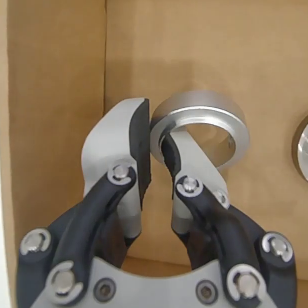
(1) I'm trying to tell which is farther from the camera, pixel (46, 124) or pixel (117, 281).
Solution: pixel (46, 124)
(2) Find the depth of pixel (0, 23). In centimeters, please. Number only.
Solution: 8.6
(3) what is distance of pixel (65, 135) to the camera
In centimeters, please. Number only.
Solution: 12.5
